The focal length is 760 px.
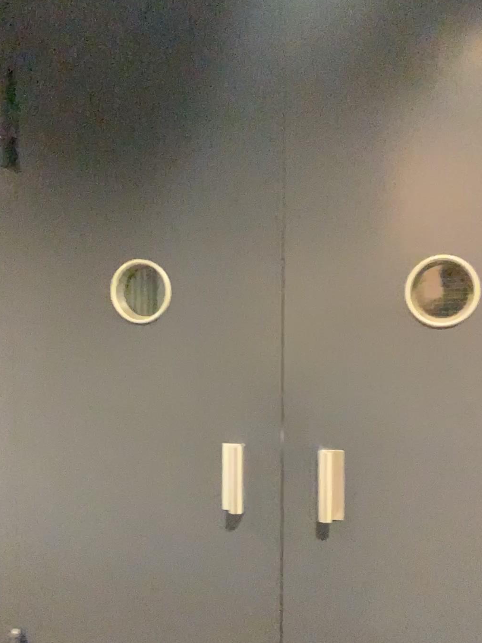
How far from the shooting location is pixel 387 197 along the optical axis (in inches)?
81.8

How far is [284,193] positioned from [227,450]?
2.47ft

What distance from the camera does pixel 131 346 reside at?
7.57 feet

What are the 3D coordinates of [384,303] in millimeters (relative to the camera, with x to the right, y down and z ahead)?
(394, -48, 2086)

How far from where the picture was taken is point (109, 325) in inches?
91.6

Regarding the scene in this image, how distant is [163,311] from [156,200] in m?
0.33

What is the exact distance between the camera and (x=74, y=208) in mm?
2360

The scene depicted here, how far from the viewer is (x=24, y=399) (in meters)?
2.43

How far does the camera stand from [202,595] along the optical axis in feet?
7.40

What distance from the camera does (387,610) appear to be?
209cm

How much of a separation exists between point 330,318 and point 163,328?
0.51 meters

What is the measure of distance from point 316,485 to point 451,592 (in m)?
0.47

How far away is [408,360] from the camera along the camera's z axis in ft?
6.78

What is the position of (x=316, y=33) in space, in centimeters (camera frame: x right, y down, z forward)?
(21, -79, 213)

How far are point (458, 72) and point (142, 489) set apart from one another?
1.48m

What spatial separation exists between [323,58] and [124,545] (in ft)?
5.08

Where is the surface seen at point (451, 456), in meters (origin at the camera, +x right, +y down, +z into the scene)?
(0.57, 0.37, 2.03)

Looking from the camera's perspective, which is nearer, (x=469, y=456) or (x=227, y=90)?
(x=469, y=456)

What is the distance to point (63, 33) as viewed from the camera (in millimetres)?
2365
